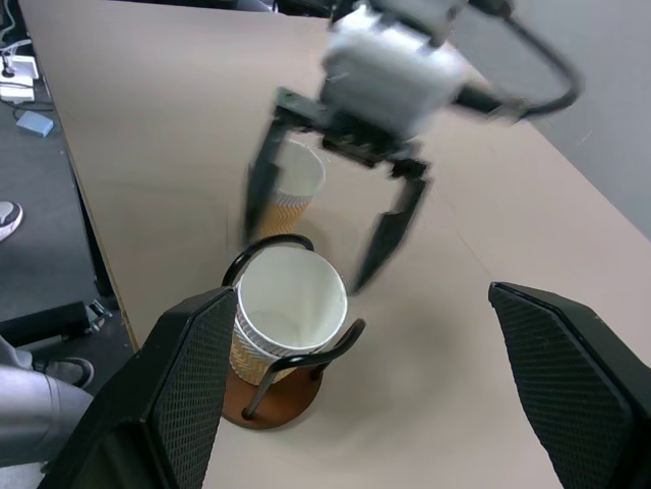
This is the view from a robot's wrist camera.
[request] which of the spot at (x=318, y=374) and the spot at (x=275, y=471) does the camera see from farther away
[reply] The spot at (x=318, y=374).
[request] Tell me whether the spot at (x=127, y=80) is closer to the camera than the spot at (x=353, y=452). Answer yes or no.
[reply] No.
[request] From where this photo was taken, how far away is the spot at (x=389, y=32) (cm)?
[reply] 16 centimeters.
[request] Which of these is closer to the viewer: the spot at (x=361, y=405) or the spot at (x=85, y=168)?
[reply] The spot at (x=361, y=405).
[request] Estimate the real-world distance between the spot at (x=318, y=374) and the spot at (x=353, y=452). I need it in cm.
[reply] 6 centimeters.
